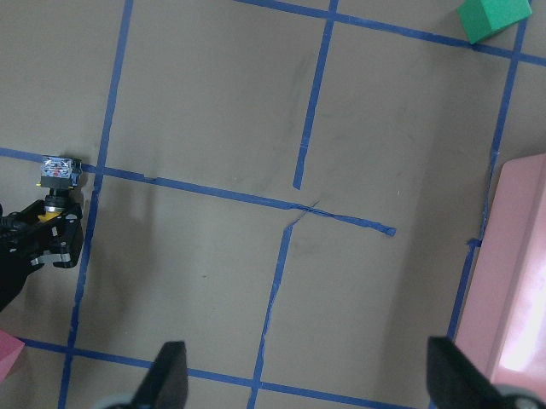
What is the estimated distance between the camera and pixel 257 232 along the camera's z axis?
50.0cm

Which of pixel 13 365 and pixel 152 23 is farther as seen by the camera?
pixel 13 365

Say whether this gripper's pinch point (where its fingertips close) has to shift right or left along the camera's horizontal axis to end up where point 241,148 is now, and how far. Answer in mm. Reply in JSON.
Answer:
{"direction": "left", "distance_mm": 53}

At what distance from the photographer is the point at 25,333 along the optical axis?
506mm

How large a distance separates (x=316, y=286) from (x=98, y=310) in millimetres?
280

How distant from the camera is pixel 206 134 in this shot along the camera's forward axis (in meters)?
0.49

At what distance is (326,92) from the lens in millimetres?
487

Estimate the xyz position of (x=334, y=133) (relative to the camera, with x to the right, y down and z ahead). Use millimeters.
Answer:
(75, -90, 491)

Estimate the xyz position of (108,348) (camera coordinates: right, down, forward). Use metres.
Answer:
(-0.212, 0.183, 0.508)

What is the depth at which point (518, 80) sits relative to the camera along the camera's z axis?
1.607 ft

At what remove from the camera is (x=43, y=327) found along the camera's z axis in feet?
1.66

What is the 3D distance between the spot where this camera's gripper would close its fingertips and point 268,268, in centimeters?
34.5

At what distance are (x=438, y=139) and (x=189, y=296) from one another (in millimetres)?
370

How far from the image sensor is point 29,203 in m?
0.49

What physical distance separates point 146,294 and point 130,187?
0.14 m

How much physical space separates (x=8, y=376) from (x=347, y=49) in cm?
59.9

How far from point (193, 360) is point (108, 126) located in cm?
31.5

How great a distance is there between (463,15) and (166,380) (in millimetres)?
523

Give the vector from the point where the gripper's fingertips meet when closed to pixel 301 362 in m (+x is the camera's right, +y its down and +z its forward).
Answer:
(0.024, 0.146, 0.354)

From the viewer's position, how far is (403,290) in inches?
20.04

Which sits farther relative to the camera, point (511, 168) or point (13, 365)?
point (13, 365)

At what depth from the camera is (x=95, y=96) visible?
48.3 cm

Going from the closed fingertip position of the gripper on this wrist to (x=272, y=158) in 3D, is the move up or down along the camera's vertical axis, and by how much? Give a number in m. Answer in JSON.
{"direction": "up", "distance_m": 0.117}

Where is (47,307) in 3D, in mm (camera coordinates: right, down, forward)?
(-289, 129, 503)
